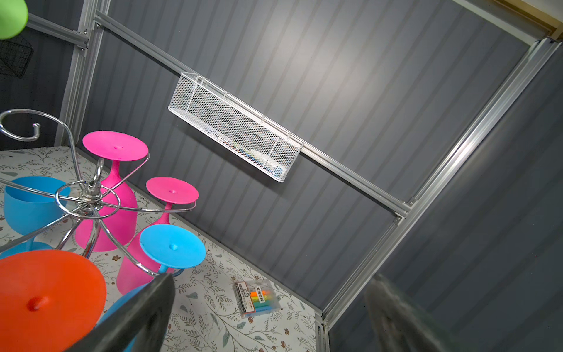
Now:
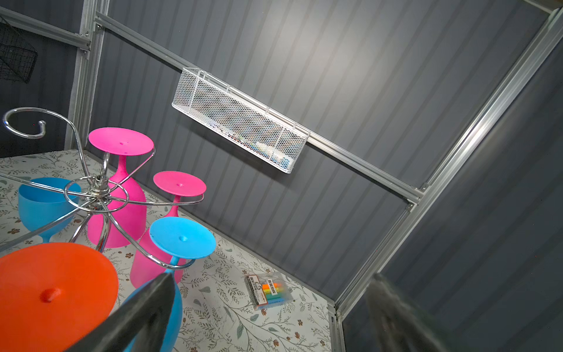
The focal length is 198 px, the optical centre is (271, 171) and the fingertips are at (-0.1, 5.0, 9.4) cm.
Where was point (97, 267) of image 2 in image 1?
[86, 276]
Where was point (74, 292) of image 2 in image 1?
[61, 301]
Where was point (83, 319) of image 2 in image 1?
[70, 328]
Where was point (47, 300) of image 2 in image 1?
[33, 309]
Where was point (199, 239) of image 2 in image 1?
[189, 248]
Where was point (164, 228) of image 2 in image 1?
[154, 236]
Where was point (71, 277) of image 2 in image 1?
[59, 285]
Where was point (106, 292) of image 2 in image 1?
[94, 301]
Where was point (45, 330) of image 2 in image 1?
[31, 339]
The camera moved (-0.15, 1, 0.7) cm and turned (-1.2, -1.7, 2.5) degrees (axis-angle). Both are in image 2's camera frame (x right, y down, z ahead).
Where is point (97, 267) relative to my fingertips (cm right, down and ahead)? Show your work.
In image 1: (86, 276)
Lens distortion: small
Without the rotation = (86, 276) rotated by (1.2, 1.7, -2.5) degrees = (103, 276)
Shift in y = 276 − 267 = 9 px, too small to triangulate
Depth ≈ 16.2 cm
Right of the camera ≈ -14.2 cm
Down from the camera ≈ 7.4 cm
Offset = (right, down, depth) − fingertips = (-14.2, 7.4, 16.2) − (-0.1, 5.0, 9.4) = (-14.1, 2.4, 6.8) cm
Between the fingers? no
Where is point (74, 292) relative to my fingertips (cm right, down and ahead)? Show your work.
In image 1: (61, 301)
Lens distortion: small
Without the rotation = (61, 301) rotated by (1.2, 1.7, -2.5) degrees = (81, 300)
Shift in y = 300 − 292 = 8 px, too small to triangulate
Depth ≈ 14.4 cm
Right of the camera ≈ -14.4 cm
Down from the camera ≈ 8.3 cm
Offset = (right, down, depth) − fingertips = (-14.4, 8.3, 14.4) − (-0.1, 5.0, 9.4) = (-14.3, 3.3, 5.0) cm
Between the fingers? no
